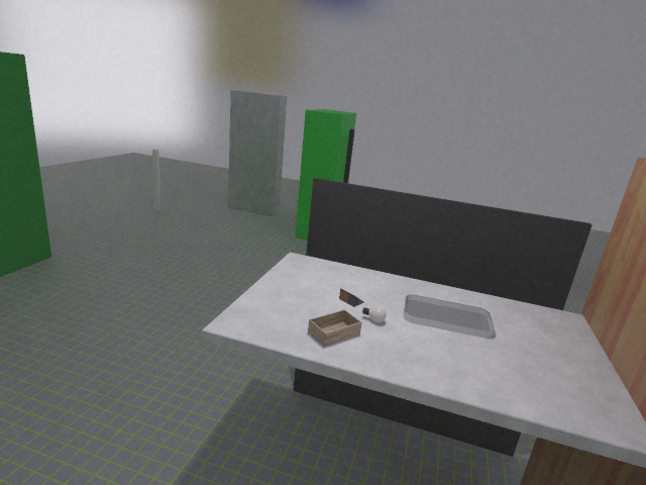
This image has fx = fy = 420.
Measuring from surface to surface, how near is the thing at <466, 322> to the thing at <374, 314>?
5.4 cm
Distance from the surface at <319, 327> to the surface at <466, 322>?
38.7 cm
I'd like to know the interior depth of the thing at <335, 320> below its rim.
3.0 cm
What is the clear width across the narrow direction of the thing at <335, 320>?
5.6 cm
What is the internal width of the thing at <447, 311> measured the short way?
11.4 cm
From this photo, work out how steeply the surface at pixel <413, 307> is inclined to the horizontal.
1 degree
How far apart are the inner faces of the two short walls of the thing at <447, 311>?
20.4 cm
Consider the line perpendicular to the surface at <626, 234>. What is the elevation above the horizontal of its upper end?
0 degrees
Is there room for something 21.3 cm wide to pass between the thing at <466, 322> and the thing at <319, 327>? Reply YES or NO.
NO
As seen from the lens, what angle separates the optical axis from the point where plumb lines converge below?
70 degrees
